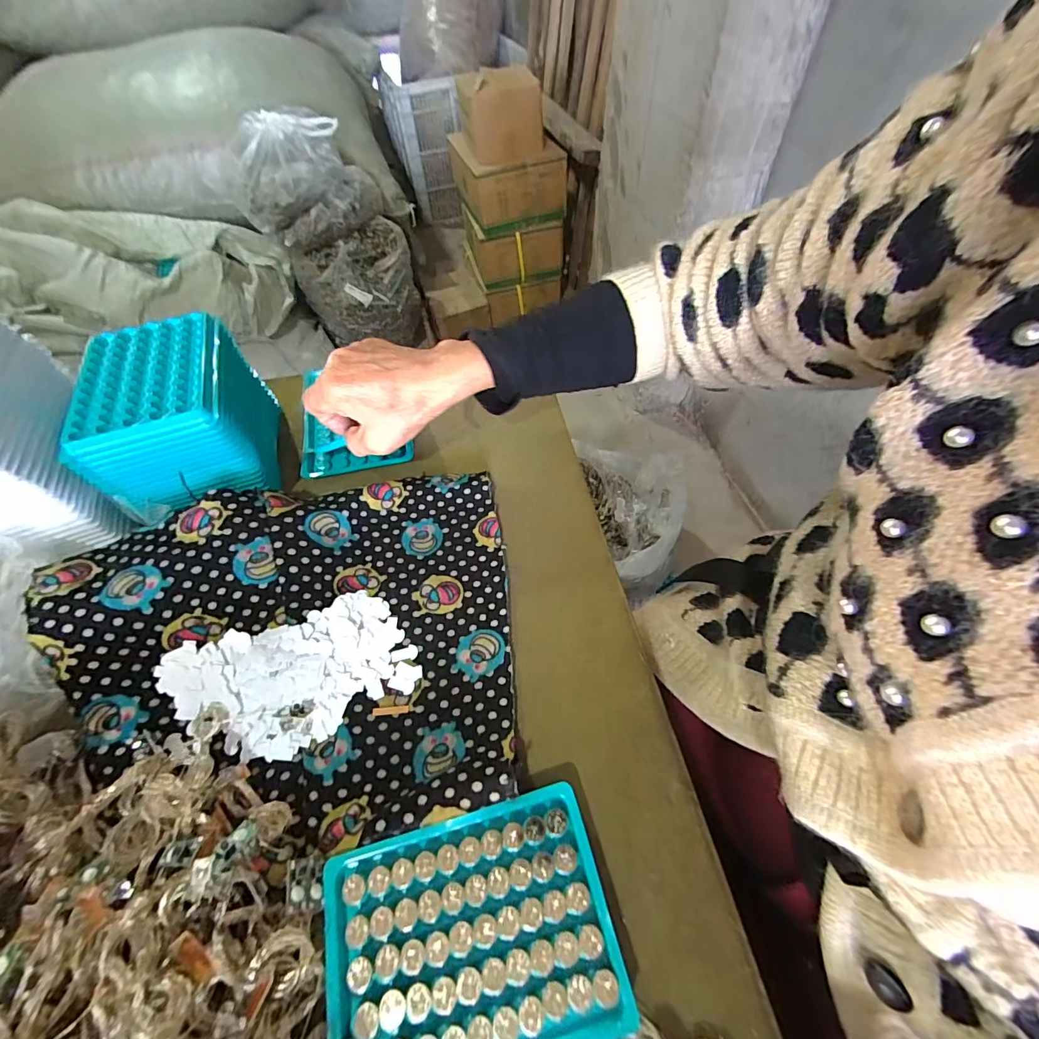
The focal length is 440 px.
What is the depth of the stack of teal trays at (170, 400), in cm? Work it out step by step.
Edges: (65, 417), (281, 417)
Real span ≈ 16.8 cm
Apparent span = 281 - 65 = 216 px
Depth = focal length · real span / apparent span = 440 · 16.8 / 216 = 34.2 cm
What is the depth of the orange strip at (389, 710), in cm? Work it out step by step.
Edges: (372, 713), (411, 710)
Real span ≈ 2.4 cm
Apparent span = √((411 - 372)² + (713 - 710)²) = 39 px
Depth = focal length · real span / apparent span = 440 · 2.4 / 39 = 27.1 cm
